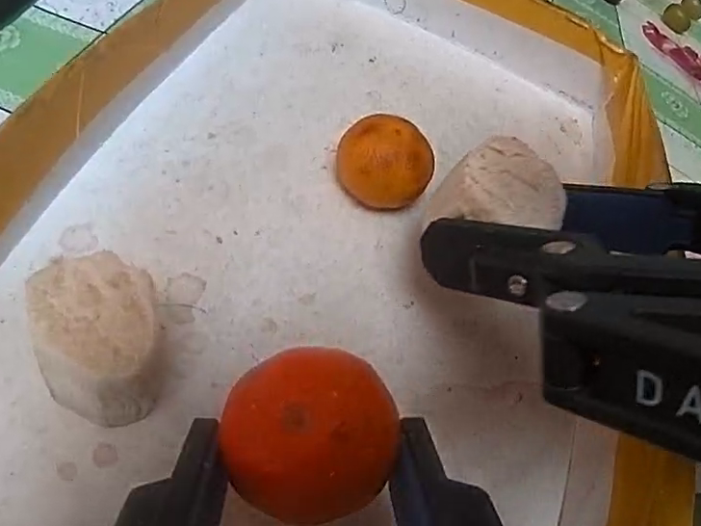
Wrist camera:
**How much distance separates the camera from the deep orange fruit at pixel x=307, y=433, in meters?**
0.101 meters

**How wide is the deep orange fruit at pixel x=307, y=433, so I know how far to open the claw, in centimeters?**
3.4 centimeters

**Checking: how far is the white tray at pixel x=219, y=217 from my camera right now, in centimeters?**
18.4 centimeters

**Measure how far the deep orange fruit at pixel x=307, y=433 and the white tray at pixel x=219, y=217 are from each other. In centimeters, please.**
9.9 centimeters

